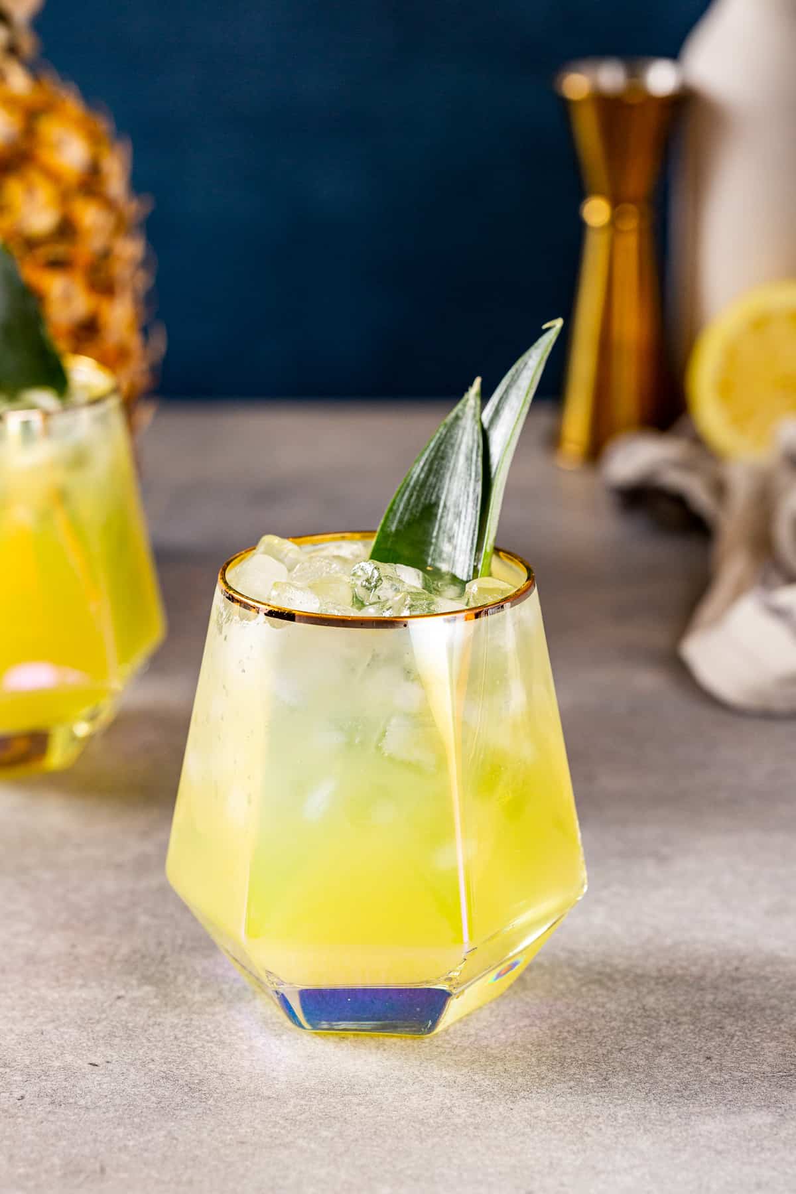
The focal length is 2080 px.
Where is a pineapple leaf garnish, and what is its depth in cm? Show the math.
Location: (463, 479)
Edge pixels: (413, 567), (554, 319)
Apparent span = √((554 - 413)² + (567 - 319)²) = 285 px
Physical span ≈ 6.6 cm
Distance from the camera = focal length · physical span / apparent span = 2080 · 6.6 / 285 = 48.2 cm
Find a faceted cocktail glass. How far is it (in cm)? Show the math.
Location: (379, 804)
Edge pixels: (364, 535), (386, 1029)
Apparent span = √((386 - 364)² + (1029 - 535)²) = 494 px
Physical span ≈ 10.9 cm
Distance from the camera = focal length · physical span / apparent span = 2080 · 10.9 / 494 = 45.9 cm
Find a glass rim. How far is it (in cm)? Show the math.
Location: (368, 621)
Edge pixels: (217, 585), (530, 595)
Apparent span = √((530 - 217)² + (595 - 585)²) = 313 px
Physical span ≈ 6.8 cm
Distance from the camera = focal length · physical span / apparent span = 2080 · 6.8 / 313 = 45.2 cm
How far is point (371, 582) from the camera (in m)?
0.463
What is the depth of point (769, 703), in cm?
69.0
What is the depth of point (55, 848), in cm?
59.6
